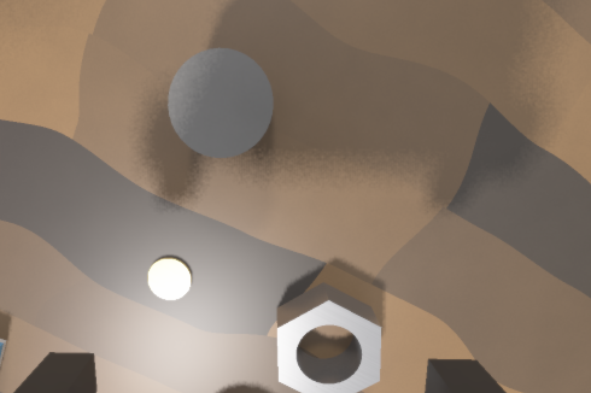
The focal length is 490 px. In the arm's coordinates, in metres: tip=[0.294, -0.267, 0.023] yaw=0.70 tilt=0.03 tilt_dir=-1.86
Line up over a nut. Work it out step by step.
Nut: pixel (335, 369)
Going straight down, the gripper lands at: (263, 284)
Error right in the picture: about 0.030 m
Error up in the picture: about -0.032 m
Picture right, in the arm's axes = (cos(yaw), sin(yaw)) = (cos(0.70), sin(0.70)) = (0.765, 0.644)
Picture up, in the arm's axes = (-sin(yaw), cos(yaw)) = (-0.644, 0.765)
Move = error right * picture right + error up * picture up = 0.030 * (0.765, 0.644) + (-0.032) * (-0.644, 0.765) = (0.044, -0.005) m
New position = tip + move = (0.294, -0.267) + (0.044, -0.005) = (0.338, -0.272) m
Distance to move = sqrt(0.044^2 + (-0.005)^2) = 0.044 m
Lined up before the move (within 0.02 m)? 0.044 >= 0.02, so no
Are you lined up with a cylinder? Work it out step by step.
Cylinder: pixel (220, 103)
Going straight down, the gripper lands at: (263, 284)
Error right in the picture: about -0.013 m
Error up in the picture: about 0.072 m
Picture right, in the arm's axes = (cos(yaw), sin(yaw)) = (cos(0.70), sin(0.70)) = (0.765, 0.644)
Picture up, in the arm's axes = (-sin(yaw), cos(yaw)) = (-0.644, 0.765)
Move = error right * picture right + error up * picture up = -0.013 * (0.765, 0.644) + 0.072 * (-0.644, 0.765) = (-0.056, 0.047) m
New position = tip + move = (0.294, -0.267) + (-0.056, 0.047) = (0.238, -0.220) m
Distance to move = sqrt((-0.056)^2 + 0.047^2) = 0.073 m
Lined up (within 0.02 m)? 0.073 >= 0.02, so no
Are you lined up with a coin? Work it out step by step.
Coin: pixel (169, 279)
Going straight down, the gripper lands at: (263, 284)
Error right in the picture: about -0.039 m
Error up in the picture: about 0.002 m
Picture right, in the arm's axes = (cos(yaw), sin(yaw)) = (cos(0.70), sin(0.70)) = (0.765, 0.644)
Picture up, in the arm's axes = (-sin(yaw), cos(yaw)) = (-0.644, 0.765)
Move = error right * picture right + error up * picture up = -0.039 * (0.765, 0.644) + 0.002 * (-0.644, 0.765) = (-0.031, -0.024) m
New position = tip + move = (0.294, -0.267) + (-0.031, -0.024) = (0.263, -0.291) m
Distance to move = sqrt((-0.031)^2 + (-0.024)^2) = 0.039 m
Lined up (within 0.02 m)? 0.039 >= 0.02, so no
